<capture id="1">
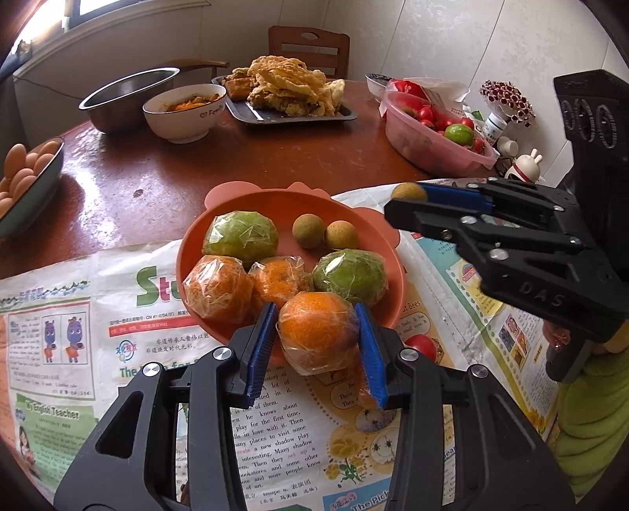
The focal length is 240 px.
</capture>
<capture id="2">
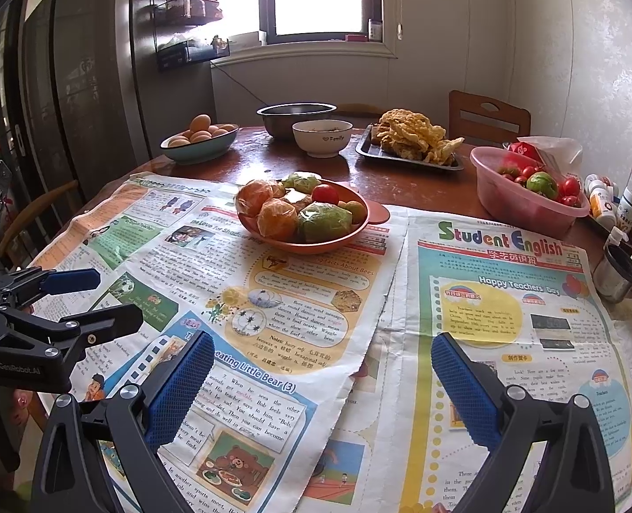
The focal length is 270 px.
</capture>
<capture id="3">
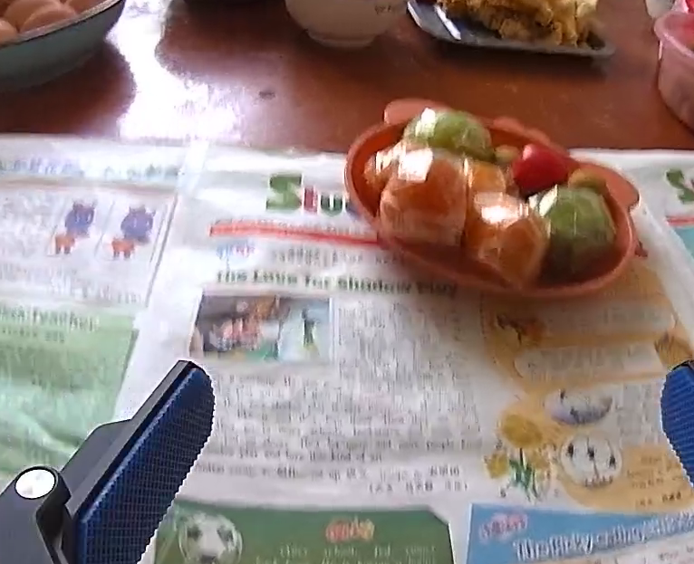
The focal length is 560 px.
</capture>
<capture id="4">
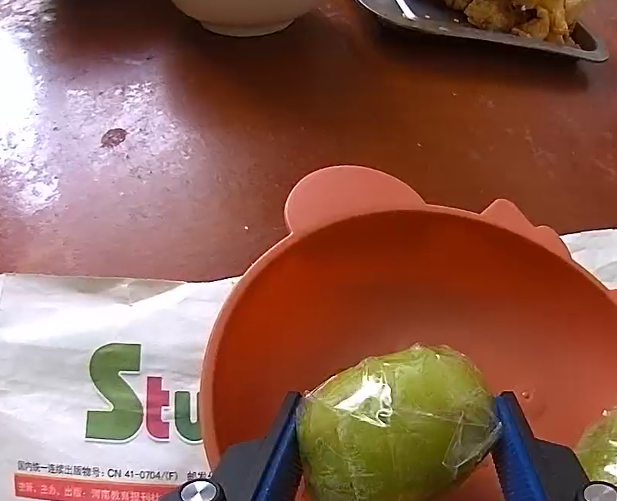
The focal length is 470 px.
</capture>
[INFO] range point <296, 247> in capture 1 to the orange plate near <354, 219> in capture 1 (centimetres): 5
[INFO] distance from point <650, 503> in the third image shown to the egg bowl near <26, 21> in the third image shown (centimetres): 49
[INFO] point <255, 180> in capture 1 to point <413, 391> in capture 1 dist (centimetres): 23
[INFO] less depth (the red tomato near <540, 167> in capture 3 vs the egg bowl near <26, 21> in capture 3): red tomato
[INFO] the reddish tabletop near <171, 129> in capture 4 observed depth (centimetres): 21
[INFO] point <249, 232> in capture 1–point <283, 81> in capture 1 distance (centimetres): 29
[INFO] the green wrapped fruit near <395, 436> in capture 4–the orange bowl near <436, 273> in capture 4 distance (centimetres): 8
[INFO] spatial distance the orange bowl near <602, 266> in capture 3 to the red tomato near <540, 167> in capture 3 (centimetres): 6
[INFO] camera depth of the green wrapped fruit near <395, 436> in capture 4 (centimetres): 9
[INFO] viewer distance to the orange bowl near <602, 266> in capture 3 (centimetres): 26
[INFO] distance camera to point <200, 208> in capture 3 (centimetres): 29
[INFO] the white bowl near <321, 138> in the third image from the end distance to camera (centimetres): 44
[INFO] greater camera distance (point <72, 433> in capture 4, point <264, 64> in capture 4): point <264, 64> in capture 4
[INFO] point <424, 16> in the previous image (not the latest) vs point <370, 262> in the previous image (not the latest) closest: point <370, 262> in the previous image (not the latest)
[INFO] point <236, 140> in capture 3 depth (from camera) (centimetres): 34
